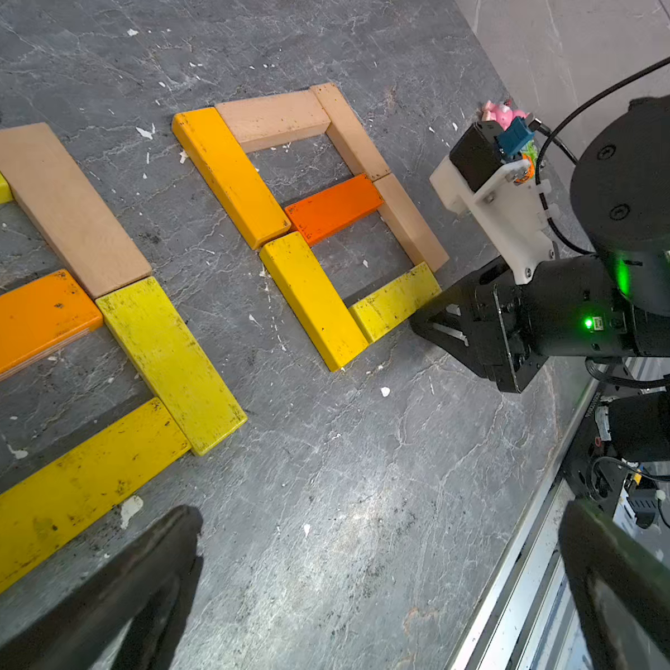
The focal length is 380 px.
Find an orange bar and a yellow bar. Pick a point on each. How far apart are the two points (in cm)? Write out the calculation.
Orange bar: at (345, 203), depth ~ 29.3 cm
Yellow bar: at (144, 322), depth ~ 19.1 cm
Difference across the image ~ 12.6 cm
Depth difference = 29.3 - 19.1 = 10.2 cm
Straight-line distance = sqrt(difference across the image**2 + depth difference**2) = sqrt(12.6**2 + 10.2**2) = 16.2 cm
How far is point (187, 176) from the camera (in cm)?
24.3
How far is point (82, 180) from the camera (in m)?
0.195
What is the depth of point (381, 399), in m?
0.271
